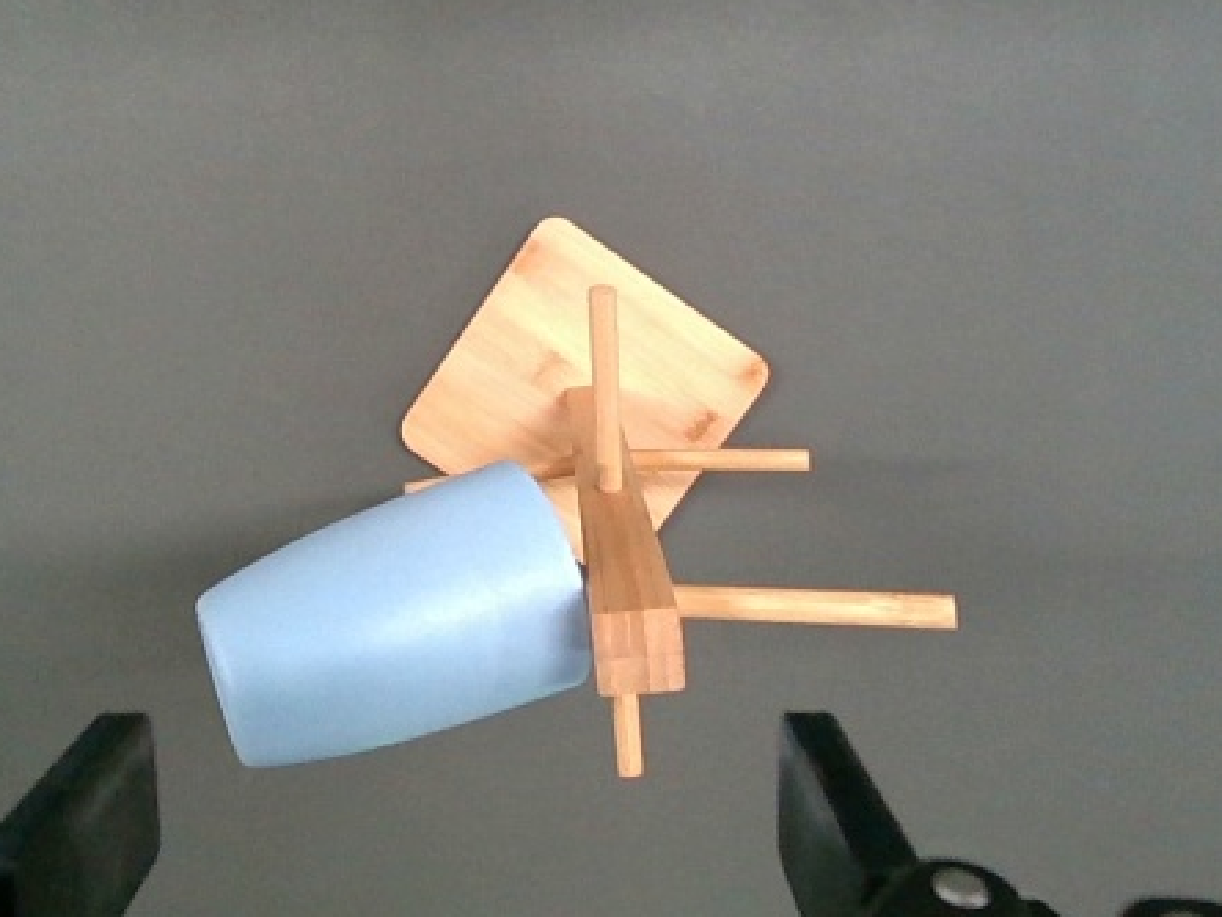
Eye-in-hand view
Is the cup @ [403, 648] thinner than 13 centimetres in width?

Yes.

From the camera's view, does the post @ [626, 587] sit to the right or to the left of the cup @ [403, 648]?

Right.

